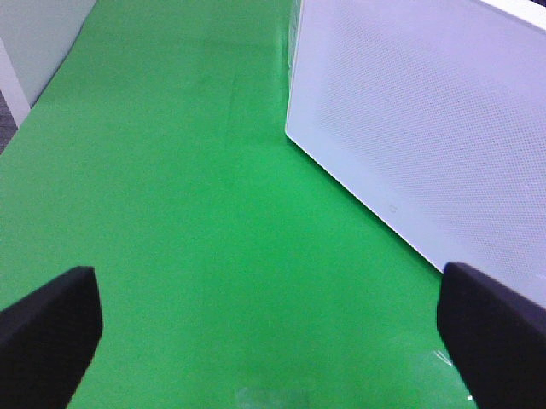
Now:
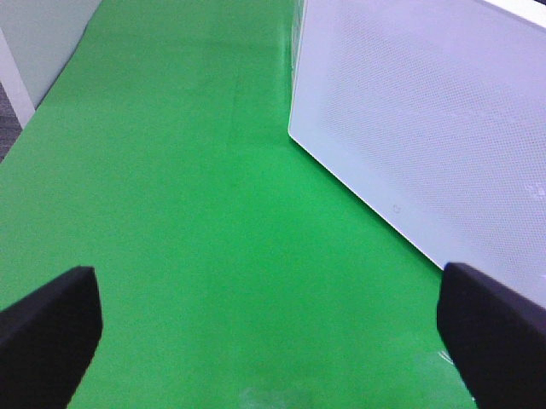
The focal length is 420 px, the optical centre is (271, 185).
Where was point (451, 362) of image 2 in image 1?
[449, 362]
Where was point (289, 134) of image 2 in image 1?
[286, 133]
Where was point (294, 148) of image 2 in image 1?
[291, 147]
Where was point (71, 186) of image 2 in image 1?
[67, 185]
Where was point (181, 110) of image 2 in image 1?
[178, 109]
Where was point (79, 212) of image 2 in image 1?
[76, 212]
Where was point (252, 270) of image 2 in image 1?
[249, 270]
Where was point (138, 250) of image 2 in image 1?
[135, 250]
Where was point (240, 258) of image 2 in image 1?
[237, 258]
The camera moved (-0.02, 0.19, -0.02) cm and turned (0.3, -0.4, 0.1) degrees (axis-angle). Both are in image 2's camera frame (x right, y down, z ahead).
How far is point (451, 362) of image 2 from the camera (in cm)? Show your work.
In image 1: (449, 362)
Lens distortion: small
Without the rotation = (449, 362) rotated by (-0.3, 0.4, -0.1) degrees = (453, 365)
Shift in y = 365 - 362 = 3 px, too small to triangulate
Estimated depth ~ 36.8 cm
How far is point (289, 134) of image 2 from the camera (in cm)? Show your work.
In image 1: (286, 133)
Lens distortion: small
Without the rotation = (286, 133) rotated by (-0.3, 0.4, -0.1) degrees = (289, 135)
Shift in y = 135 - 134 = 1 px, too small to triangulate
Estimated depth ~ 55.1 cm
